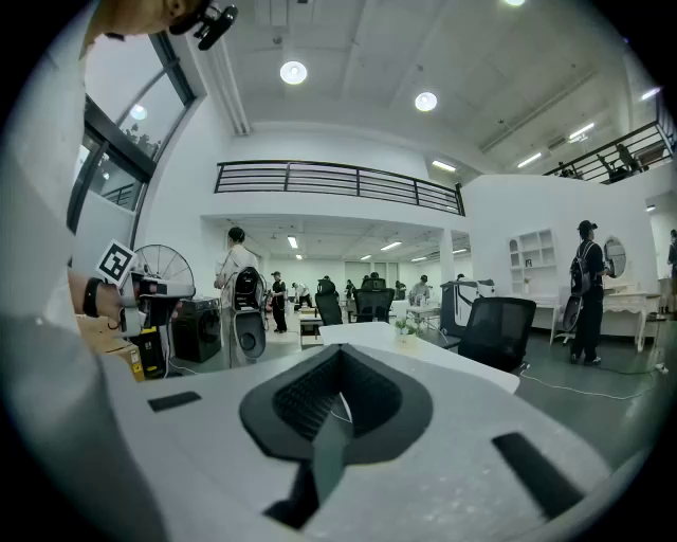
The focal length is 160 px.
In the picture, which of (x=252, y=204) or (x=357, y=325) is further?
(x=252, y=204)

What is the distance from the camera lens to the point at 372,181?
3513mm

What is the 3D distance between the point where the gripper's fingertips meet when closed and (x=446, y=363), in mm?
772

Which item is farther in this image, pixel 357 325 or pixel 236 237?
pixel 236 237

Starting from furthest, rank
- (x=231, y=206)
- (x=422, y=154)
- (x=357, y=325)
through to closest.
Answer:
(x=422, y=154)
(x=231, y=206)
(x=357, y=325)

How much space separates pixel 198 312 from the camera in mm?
1705

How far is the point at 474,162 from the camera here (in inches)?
162.80

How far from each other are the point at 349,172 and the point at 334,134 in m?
1.440

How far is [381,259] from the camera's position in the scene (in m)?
5.746

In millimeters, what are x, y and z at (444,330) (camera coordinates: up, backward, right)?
(-1360, -2811, 2171)

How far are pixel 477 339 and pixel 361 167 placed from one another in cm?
384.1

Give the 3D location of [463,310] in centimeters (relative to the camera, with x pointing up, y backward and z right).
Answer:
(-86.9, -252.6, 236.3)

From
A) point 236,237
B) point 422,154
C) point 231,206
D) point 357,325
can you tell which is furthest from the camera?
point 422,154

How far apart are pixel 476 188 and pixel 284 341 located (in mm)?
5904

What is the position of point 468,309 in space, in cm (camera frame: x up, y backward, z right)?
(-84.4, -248.1, 242.8)

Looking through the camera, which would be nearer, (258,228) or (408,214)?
(408,214)

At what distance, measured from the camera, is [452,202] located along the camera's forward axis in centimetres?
388.6

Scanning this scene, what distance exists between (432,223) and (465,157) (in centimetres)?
365.7

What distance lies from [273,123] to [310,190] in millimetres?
2286

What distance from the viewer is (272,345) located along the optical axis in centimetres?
266.4

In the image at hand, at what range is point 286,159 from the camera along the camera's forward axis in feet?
10.815

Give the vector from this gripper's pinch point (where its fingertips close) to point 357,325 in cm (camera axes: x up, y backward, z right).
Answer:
(-47.8, -123.7, 15.7)

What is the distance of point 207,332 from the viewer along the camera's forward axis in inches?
72.88

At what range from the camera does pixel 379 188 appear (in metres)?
3.514

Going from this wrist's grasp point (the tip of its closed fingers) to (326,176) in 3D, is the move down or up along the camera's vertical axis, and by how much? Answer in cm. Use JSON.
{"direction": "up", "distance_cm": 205.0}

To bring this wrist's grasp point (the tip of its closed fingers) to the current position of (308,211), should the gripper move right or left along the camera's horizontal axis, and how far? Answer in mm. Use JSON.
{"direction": "left", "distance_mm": 594}

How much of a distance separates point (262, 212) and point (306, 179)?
122.1 centimetres
